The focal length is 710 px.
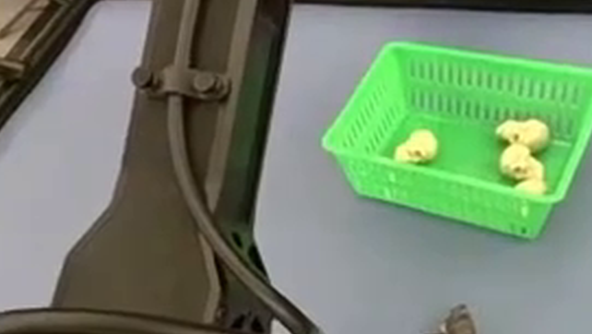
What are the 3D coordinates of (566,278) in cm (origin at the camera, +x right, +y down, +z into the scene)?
(16.2, 6.8, 43.9)

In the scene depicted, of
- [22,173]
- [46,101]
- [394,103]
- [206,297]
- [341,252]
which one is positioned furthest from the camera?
[46,101]

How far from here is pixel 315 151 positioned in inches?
21.84

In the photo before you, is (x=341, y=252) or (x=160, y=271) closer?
(x=160, y=271)

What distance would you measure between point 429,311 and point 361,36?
0.947 feet

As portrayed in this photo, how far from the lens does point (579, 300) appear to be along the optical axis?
0.428 meters

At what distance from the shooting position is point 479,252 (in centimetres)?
46.4

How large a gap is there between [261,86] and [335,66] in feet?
1.288

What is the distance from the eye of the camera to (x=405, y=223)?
0.491 metres

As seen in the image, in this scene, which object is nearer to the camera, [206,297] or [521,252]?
[206,297]

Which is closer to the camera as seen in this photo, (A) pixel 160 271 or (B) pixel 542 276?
(A) pixel 160 271

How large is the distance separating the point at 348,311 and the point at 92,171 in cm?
26.4

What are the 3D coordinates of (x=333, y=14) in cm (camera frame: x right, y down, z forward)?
(3.1, -13.7, 67.3)

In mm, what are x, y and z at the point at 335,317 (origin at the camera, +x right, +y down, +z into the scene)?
(24, 96, 448)

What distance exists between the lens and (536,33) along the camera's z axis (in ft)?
1.966

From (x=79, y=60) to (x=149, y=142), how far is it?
1.718ft

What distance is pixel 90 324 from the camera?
16.3 centimetres

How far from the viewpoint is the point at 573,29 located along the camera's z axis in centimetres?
59.5

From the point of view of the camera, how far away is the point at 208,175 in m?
0.218

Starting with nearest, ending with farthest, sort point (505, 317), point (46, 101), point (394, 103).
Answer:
point (505, 317) → point (394, 103) → point (46, 101)

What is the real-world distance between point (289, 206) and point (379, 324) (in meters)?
0.121

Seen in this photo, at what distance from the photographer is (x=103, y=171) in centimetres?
58.6

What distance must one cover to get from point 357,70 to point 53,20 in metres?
0.337
